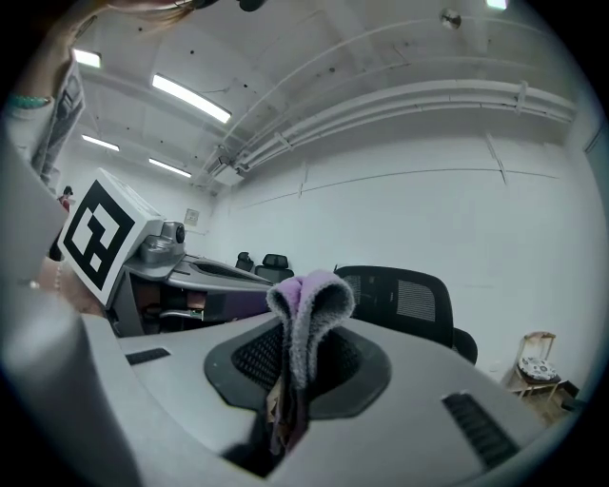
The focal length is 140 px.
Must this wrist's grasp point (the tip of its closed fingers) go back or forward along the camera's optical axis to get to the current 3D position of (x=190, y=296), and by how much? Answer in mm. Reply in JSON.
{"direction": "back", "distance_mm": 20}

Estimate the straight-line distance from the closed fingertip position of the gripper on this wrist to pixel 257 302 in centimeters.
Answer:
3.5

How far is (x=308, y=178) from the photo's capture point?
81.53 inches

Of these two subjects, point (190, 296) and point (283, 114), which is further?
point (283, 114)

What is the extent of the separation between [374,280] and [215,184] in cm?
522.7

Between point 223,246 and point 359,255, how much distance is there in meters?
3.277

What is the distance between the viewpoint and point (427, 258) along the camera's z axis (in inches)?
39.73

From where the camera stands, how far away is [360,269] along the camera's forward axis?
391 millimetres

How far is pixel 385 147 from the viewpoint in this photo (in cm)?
142.7

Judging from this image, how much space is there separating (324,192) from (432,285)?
5.714 ft

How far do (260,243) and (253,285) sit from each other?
240.4 centimetres

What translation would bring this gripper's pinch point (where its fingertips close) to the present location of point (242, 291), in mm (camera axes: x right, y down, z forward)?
(-43, -13, 1)

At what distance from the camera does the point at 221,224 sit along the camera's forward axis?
378.4 cm

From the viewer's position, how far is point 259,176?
3.036 m

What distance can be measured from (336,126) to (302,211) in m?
1.177

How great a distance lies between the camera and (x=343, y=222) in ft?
5.174

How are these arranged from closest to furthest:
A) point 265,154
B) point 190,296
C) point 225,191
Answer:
point 190,296, point 265,154, point 225,191

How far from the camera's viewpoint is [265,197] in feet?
8.727

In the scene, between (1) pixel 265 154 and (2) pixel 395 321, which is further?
(1) pixel 265 154

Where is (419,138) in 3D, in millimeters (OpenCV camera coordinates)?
(1305, -1185, 1182)

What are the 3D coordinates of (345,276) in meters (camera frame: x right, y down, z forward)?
(0.117, 0.099, 0.399)

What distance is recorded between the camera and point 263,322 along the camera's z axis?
0.076 meters

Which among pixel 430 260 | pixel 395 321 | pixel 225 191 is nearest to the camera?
pixel 395 321

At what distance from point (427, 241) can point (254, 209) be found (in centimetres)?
279.9

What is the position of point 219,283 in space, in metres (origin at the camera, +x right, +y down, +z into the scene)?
(-0.067, 0.033, 0.102)

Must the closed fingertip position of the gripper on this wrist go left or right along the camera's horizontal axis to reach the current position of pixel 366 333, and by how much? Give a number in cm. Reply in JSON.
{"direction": "right", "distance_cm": 4.0}

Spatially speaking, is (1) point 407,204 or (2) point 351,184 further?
(2) point 351,184
